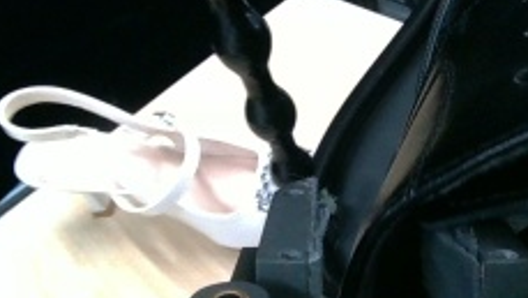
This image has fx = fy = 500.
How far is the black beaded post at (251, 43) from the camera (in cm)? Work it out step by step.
Real span ≈ 1.5 cm
Edges: (217, 54), (271, 37)
Apparent span = sqrt((271 - 217)^2 + (54 - 37)^2) = 57 px
Depth = focal length * real span / apparent span = 500 * 1.5 / 57 = 13.2 cm
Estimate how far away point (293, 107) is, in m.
0.155
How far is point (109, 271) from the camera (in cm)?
35.0
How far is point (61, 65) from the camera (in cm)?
94.0
